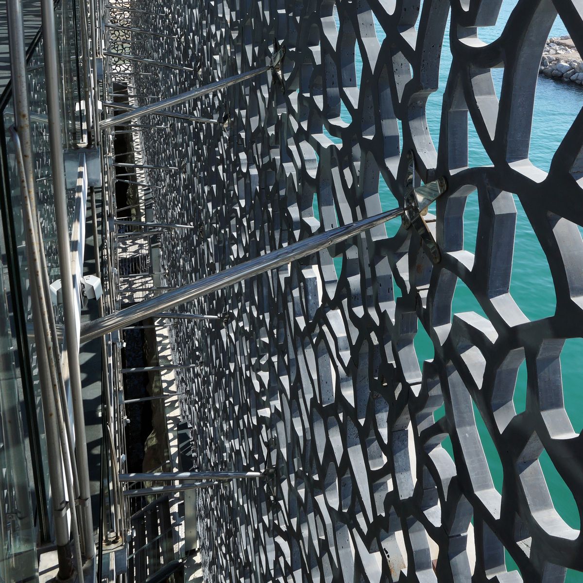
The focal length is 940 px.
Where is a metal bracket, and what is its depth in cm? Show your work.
Location: (421, 207)
Edges: (411, 151), (433, 262)
Apparent size = √((433 - 411)² + (262 - 151)²) = 113 px
True size ≈ 59.9 cm
Distance from the camera = focal length × true size / apparent size = 940 × 59.9 / 113 = 498.3 cm
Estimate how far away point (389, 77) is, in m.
5.308
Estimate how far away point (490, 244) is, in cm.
447.4
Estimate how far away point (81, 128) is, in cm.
727.3
